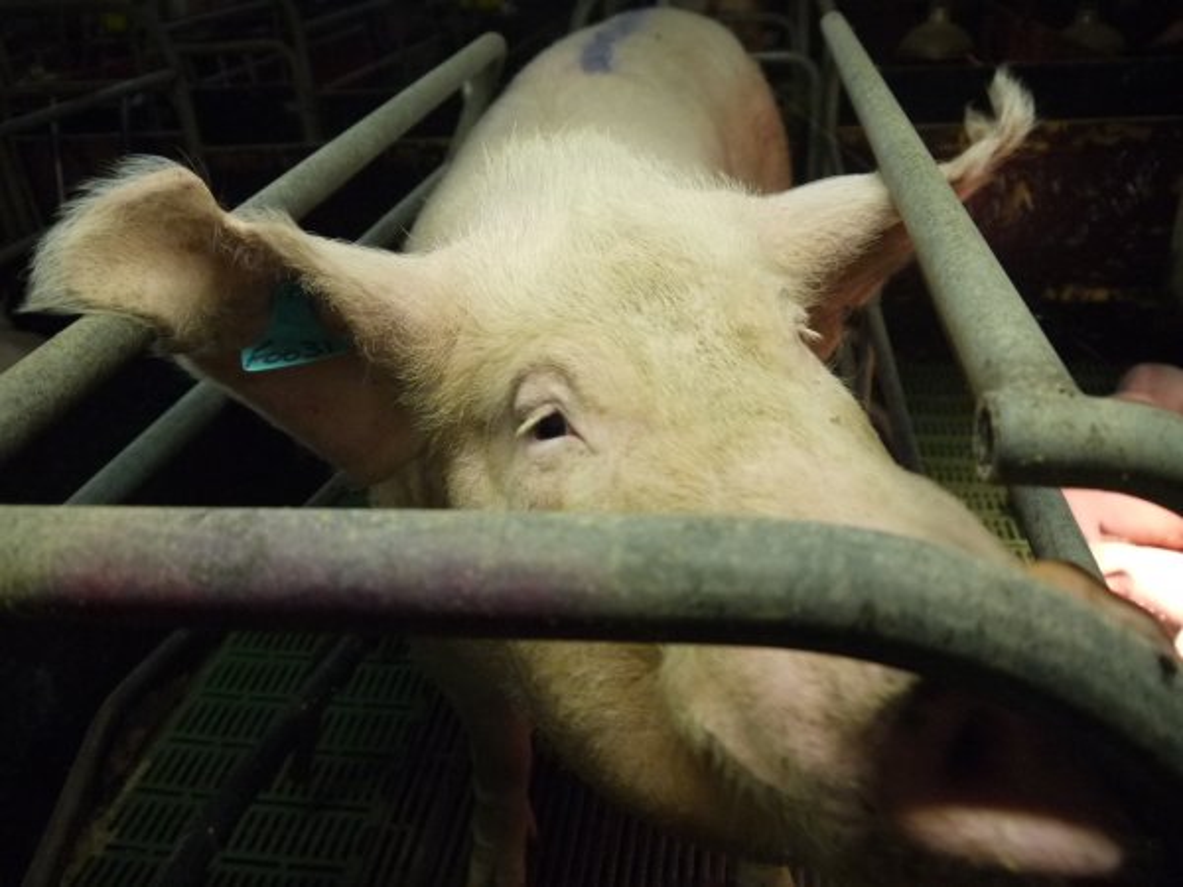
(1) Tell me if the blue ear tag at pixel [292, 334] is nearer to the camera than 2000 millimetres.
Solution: Yes
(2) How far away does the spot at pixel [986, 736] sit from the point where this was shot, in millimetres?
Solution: 518 millimetres
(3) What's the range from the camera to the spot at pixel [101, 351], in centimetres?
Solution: 69.5 centimetres
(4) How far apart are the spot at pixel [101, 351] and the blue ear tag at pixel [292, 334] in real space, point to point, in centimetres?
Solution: 12.6 centimetres
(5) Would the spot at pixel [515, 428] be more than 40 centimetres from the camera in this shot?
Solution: Yes
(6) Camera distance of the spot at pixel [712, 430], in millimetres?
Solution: 678 millimetres
